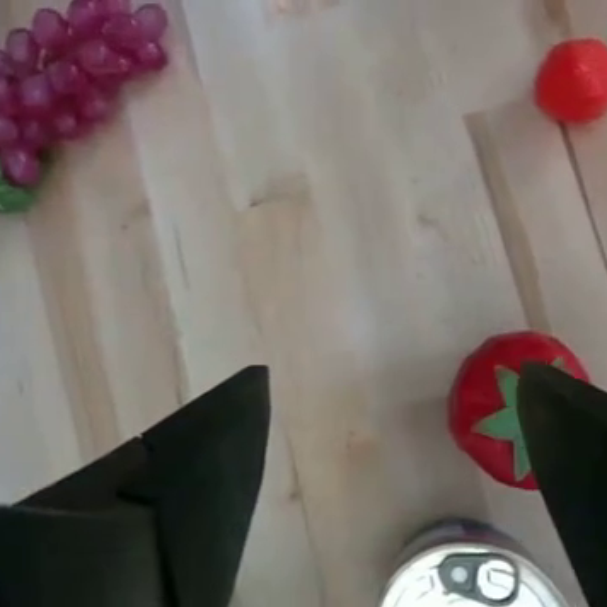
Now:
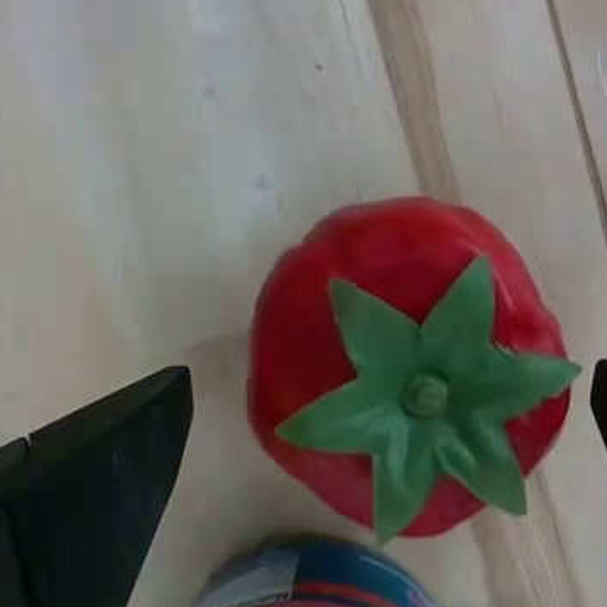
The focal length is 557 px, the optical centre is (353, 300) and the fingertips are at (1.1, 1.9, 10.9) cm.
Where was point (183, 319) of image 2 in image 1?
[401, 389]
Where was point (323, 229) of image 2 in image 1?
[489, 342]
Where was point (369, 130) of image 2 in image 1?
[500, 294]
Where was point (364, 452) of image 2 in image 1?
[510, 439]
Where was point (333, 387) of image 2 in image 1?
[497, 410]
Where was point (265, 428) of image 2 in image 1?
[463, 431]
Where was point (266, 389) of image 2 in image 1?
[466, 412]
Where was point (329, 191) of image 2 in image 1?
[479, 326]
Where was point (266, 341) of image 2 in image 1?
[466, 392]
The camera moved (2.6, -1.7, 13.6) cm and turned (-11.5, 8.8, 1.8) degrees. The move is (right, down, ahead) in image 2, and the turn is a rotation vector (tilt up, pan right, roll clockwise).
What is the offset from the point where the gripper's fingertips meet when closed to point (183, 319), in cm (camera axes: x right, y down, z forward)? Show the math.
Same point in image 1: (401, 389)
Lens distortion: small
Corrected for the turn = (401, 389) rotated by (11.5, -8.8, -1.8) degrees = (316, 276)
Parallax in x = 316 − 183 = 133 px
Pixels from centre = 316 − 353 = -37 px
Depth = (focal length × move right − pixels from centre × move ahead) ÷ parallax = (557 × 2.6 − (-37) × 13.6) ÷ 133 = (1448.2 − (-503.2)) ÷ 133 = 1951.4 ÷ 133 = 14.7 cm
Right of the camera = (x − centre x) × depth ÷ focal length = (183 − 353) × 14.7 ÷ 557 = -4.5 cm
Down from the camera = (y − centre y) × depth ÷ focal length = (319 − 300) × 14.7 ÷ 557 = 0.5 cm
Offset = (right, down, depth) − fingertips = (-4.5, 0.5, 14.7) − (1.1, 1.9, 10.9) = (-5.6, -1.4, 3.8) cm
Between the fingers? no
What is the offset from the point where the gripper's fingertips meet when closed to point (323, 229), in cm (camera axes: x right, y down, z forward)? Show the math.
Same point in image 1: (489, 342)
Lens distortion: small
Corrected for the turn = (489, 342) rotated by (11.5, -8.8, -1.8) degrees = (401, 227)
Parallax in x = 401 − 323 = 78 px
Pixels from centre = 401 − 353 = 48 px
Depth = (focal length × move right − pixels from centre × move ahead) ÷ parallax = (557 × 2.6 − 48 × 13.6) ÷ 78 = (1448.2 − 652.8) ÷ 78 = 795.4 ÷ 78 = 10.2 cm
Right of the camera = (x − centre x) × depth ÷ focal length = (323 − 353) × 10.2 ÷ 557 = -0.5 cm
Down from the camera = (y − centre y) × depth ÷ focal length = (229 − 300) × 10.2 ÷ 557 = -1.3 cm
Offset = (right, down, depth) − fingertips = (-0.5, -1.3, 10.2) − (1.1, 1.9, 10.9) = (-1.6, -3.2, -0.7) cm
Between the fingers? no
